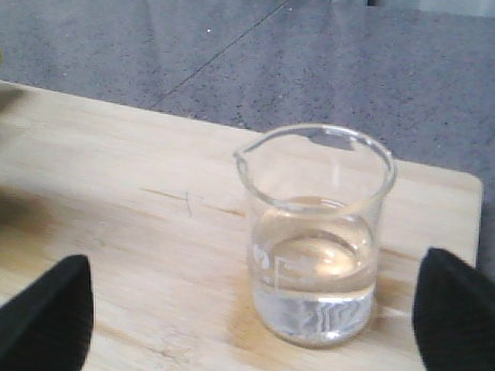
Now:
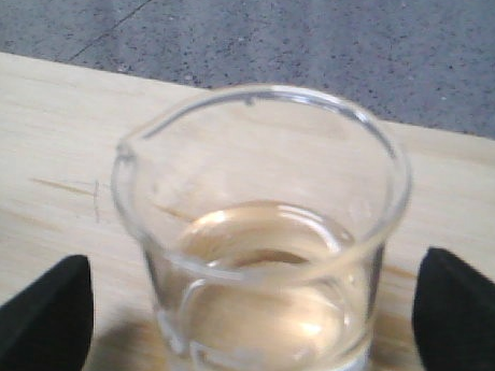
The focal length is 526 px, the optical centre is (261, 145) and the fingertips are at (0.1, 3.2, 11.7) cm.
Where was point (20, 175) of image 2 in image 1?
[133, 186]
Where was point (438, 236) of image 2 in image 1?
[424, 233]
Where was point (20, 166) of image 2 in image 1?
[132, 179]
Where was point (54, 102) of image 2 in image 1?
[149, 138]
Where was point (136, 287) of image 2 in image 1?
[221, 255]
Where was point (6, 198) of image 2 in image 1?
[126, 200]
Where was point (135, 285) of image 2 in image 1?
[220, 254]
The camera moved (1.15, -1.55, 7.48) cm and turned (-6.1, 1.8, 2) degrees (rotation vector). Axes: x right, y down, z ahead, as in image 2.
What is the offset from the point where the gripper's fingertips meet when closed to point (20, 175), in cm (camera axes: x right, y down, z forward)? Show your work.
Same point in image 1: (133, 186)
Lens distortion: small
Corrected for the turn = (133, 186) rotated by (6.1, -1.8, -2) degrees = (116, 135)
Shift in x = 116 - 20 = 96 px
Pixels from centre = 116 - 261 = -145 px
Depth = (focal length · move right - pixels from centre · move ahead) / shift = (526 · 1.15 - (-145) · 7.48) / 96 = (604.9 - (-1084.6)) / 96 = 1689.5 / 96 = 17.6 cm
Right of the camera = (x - centre x) · depth / focal length = (20 - 261) · 17.6 / 526 = -8.1 cm
Down from the camera = (y - centre y) · depth / focal length = (175 - 145) · 17.6 / 526 = 1.0 cm
Offset = (right, down, depth) - fingertips = (-8.1, 1.0, 17.6) - (0.1, 3.2, 11.7) = (-8.2, -2.2, 5.9) cm
Would closing now pinch that exact spot? no
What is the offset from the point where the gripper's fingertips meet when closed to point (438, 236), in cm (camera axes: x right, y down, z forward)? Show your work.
Same point in image 1: (424, 233)
Lens distortion: small
Corrected for the turn = (424, 233) rotated by (6.1, -1.8, -2) degrees = (406, 170)
Shift in y = 170 - 236 = -66 px
Pixels from centre = 170 - 145 = 25 px
Depth = (focal length · move down - pixels from centre · move ahead) / shift = (526 · (-1.55) - 25 · 7.48) / (-66) = (-815.3 - 187) / (-66) = -1002.3 / (-66) = 15.2 cm
Right of the camera = (x - centre x) · depth / focal length = (438 - 261) · 15.2 / 526 = 5.1 cm
Down from the camera = (y - centre y) · depth / focal length = (236 - 145) · 15.2 / 526 = 2.6 cm
Offset = (right, down, depth) - fingertips = (5.1, 2.6, 15.2) - (0.1, 3.2, 11.7) = (5.0, -0.6, 3.5) cm
Would closing now pinch that exact spot? no
